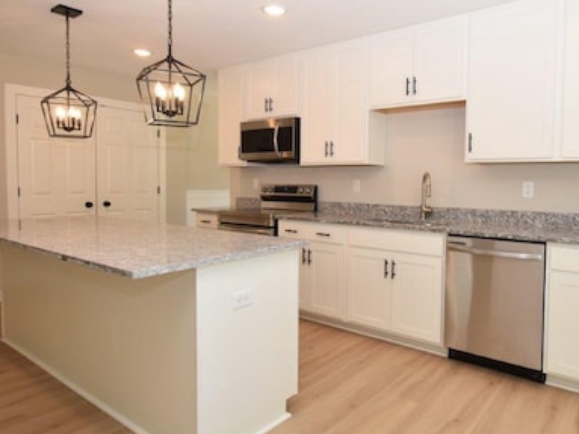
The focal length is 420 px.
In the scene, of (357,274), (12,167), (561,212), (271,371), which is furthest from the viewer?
(12,167)

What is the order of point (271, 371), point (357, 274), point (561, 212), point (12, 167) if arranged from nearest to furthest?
1. point (271, 371)
2. point (561, 212)
3. point (357, 274)
4. point (12, 167)

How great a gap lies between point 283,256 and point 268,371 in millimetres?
561

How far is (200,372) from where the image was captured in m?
1.86

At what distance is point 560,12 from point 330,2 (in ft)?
4.79

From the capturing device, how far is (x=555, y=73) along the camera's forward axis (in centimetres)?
239

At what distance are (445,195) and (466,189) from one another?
0.19 metres

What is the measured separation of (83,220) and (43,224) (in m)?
0.34

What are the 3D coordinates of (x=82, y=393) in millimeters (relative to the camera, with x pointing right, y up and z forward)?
(-1140, -988, 2646)

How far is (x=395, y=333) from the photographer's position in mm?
3081

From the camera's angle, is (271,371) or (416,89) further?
(416,89)

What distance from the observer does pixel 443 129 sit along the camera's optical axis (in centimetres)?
322

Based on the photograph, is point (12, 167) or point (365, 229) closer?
point (365, 229)

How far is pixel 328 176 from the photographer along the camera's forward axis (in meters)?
4.11

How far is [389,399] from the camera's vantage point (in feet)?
7.83

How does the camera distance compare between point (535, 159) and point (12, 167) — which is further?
point (12, 167)

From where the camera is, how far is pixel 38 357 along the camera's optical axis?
3121 mm

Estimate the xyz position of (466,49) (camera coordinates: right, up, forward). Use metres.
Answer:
(1.25, 1.19, 2.76)

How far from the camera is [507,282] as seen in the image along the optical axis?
2.44 meters

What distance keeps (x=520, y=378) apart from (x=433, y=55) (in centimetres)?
227

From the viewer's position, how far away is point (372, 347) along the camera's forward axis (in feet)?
10.2

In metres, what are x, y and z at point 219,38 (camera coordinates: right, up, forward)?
(-0.57, 1.52, 3.60)

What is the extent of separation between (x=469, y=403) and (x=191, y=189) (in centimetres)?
485
